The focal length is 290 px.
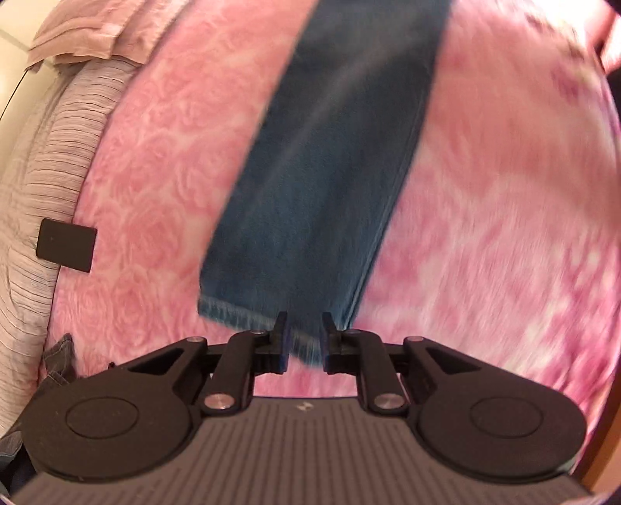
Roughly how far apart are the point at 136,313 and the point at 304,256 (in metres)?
0.24

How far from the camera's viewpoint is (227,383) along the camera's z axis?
0.229ft

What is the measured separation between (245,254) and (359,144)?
0.477 feet

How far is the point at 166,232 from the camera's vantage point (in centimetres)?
32.7

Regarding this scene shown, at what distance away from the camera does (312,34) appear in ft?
1.01

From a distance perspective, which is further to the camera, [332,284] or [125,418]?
[332,284]

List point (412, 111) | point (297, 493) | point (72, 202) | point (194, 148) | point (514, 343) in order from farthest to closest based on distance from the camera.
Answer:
point (72, 202), point (194, 148), point (412, 111), point (514, 343), point (297, 493)

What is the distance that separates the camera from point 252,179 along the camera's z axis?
0.29 metres

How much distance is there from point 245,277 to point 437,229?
6.80 inches

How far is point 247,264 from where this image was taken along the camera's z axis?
0.26 metres

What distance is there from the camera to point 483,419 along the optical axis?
0.05 meters

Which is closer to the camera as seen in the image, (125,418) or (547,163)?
(125,418)

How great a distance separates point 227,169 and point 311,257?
150 millimetres

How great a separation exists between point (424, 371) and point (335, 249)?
0.17 metres

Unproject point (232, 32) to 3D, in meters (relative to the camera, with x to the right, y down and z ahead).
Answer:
(-0.127, -0.384, 0.385)

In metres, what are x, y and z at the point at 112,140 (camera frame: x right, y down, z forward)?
(-0.381, -0.223, 0.447)

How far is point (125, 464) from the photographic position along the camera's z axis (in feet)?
0.12

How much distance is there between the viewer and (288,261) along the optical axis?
0.25m

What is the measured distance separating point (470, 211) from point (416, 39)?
21.6cm

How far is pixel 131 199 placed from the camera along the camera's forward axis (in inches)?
14.67

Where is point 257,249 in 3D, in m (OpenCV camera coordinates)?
(-0.044, -0.003, 0.262)

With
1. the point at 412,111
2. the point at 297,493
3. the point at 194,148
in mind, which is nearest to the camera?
the point at 297,493
